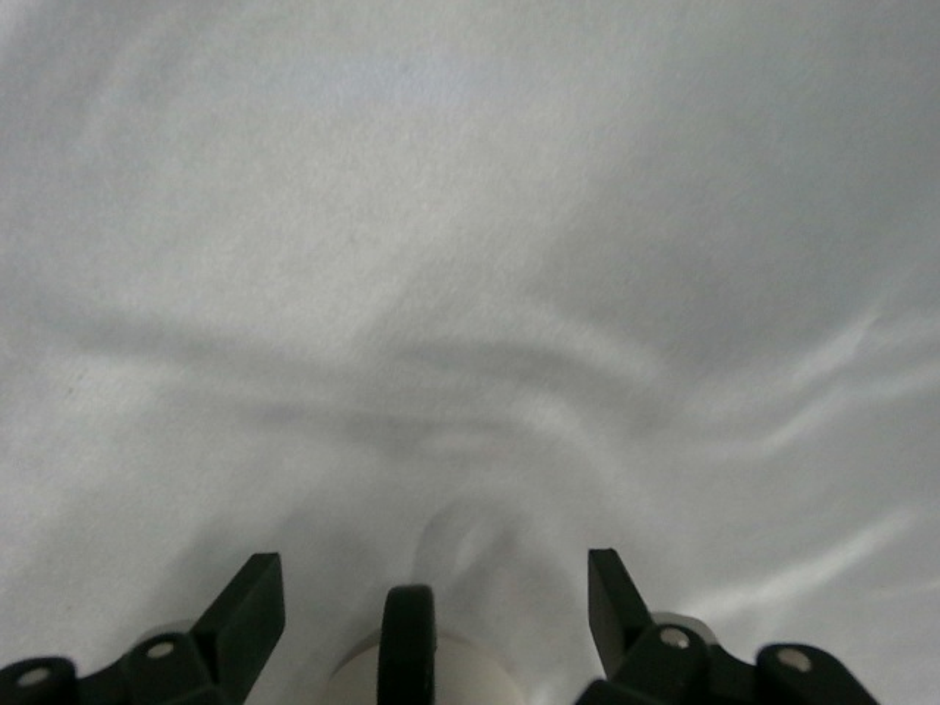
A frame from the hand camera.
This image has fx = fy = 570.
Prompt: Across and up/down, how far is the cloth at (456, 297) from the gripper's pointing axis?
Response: 0.2 inches to the right / 3.0 inches up

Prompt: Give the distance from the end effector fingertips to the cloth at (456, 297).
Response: 3.4 inches

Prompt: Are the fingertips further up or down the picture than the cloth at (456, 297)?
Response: down

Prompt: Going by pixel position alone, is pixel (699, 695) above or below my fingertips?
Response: below

